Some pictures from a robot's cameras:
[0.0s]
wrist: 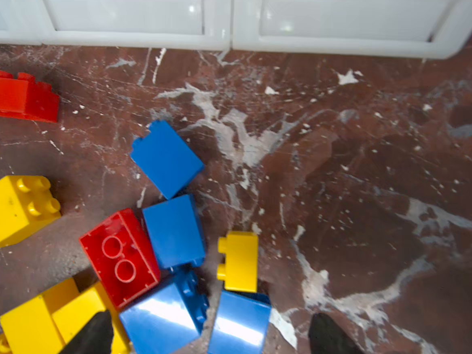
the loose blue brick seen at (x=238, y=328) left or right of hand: right
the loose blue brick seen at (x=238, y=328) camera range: 167 mm
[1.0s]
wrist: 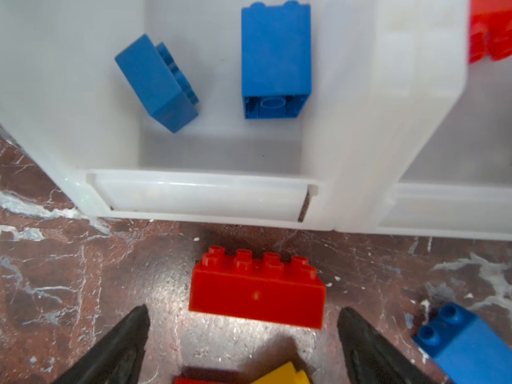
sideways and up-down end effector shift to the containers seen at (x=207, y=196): 13 mm to the left, then 44 mm up
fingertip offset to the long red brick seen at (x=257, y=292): 9 mm to the right, then 2 mm up, then 10 mm forward
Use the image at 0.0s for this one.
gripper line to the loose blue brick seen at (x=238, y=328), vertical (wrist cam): 70 mm down
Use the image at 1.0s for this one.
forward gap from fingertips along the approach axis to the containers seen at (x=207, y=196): 22 mm
